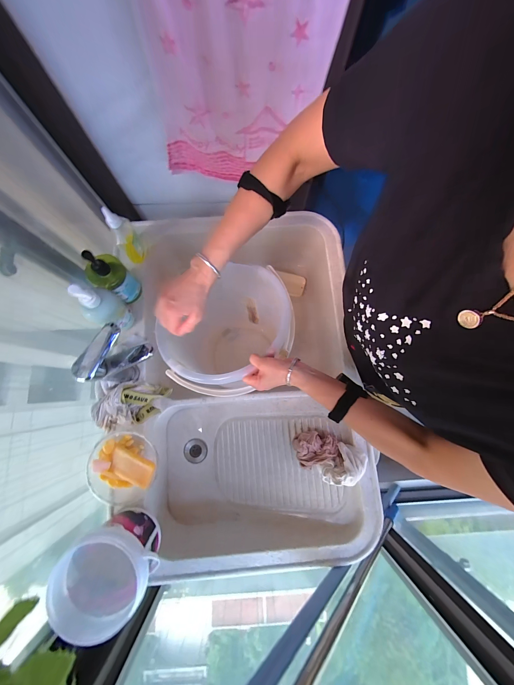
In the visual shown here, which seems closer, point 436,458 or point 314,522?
point 436,458

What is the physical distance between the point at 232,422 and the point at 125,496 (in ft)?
0.927

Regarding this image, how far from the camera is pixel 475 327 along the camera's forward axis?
186mm

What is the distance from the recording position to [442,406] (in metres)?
0.240

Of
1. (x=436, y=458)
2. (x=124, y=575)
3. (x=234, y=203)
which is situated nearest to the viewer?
(x=436, y=458)

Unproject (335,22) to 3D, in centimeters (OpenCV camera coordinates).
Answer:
(11.1, -45.1, 34.9)

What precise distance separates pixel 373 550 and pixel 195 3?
3.182ft

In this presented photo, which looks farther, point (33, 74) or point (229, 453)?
point (229, 453)

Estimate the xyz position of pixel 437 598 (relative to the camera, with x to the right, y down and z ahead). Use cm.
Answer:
(39.3, 55.7, 53.8)

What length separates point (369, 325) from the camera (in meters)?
0.296

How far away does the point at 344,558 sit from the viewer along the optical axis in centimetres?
52.7

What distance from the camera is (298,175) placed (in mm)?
355

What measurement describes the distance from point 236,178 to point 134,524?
77.0 centimetres

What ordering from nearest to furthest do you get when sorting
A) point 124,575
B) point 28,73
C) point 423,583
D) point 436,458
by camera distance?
1. point 436,458
2. point 28,73
3. point 124,575
4. point 423,583

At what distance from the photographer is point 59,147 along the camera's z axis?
0.496m

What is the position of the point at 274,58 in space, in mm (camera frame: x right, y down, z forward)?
(27, -434, 378)

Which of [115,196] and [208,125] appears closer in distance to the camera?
[208,125]

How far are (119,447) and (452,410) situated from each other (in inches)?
23.60

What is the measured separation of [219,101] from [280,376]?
49.4 cm

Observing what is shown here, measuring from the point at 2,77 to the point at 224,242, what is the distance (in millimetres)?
420

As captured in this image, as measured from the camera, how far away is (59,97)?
44.6 centimetres

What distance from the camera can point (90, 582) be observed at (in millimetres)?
465

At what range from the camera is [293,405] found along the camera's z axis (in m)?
0.643
